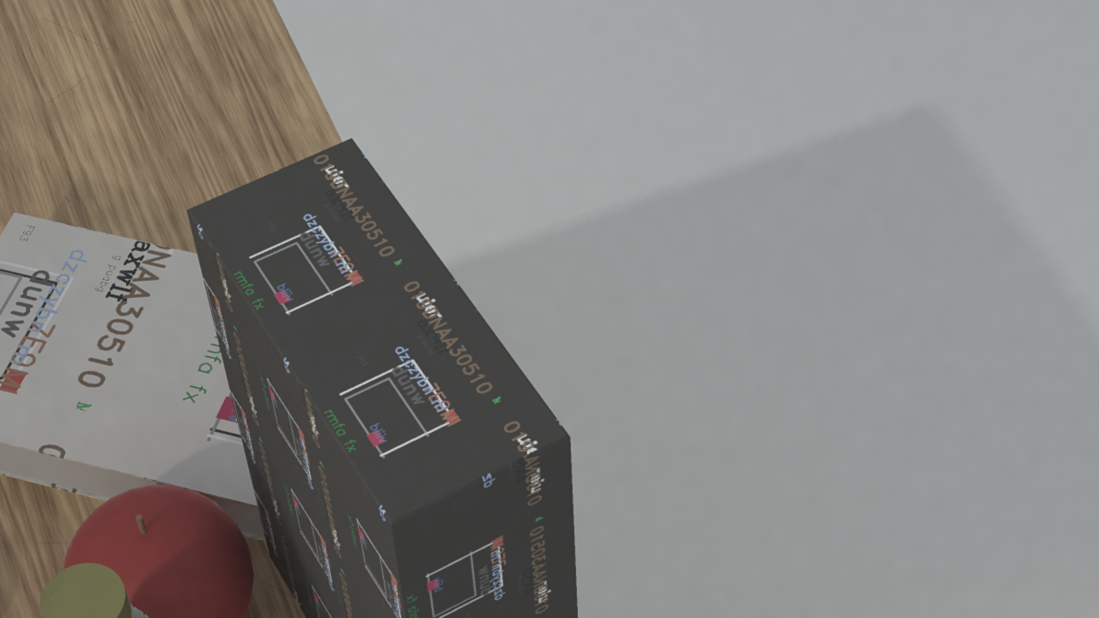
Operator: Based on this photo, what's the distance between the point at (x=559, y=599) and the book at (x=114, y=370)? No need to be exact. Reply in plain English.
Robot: Roughly 29 cm.
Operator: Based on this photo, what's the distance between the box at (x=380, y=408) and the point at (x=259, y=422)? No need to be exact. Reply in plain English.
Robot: Roughly 12 cm.
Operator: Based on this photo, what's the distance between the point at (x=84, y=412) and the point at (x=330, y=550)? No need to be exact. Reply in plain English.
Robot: Roughly 20 cm.
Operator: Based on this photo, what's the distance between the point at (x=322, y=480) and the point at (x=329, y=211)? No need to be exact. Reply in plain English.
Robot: Roughly 9 cm.
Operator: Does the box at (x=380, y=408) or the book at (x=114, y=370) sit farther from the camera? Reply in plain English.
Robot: The farther one is the book.
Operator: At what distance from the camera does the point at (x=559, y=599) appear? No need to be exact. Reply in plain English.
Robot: Around 77 cm.
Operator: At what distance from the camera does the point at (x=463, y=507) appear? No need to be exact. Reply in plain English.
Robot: Somewhere near 70 cm.
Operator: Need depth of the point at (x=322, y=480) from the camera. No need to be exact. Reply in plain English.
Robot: Roughly 76 cm.
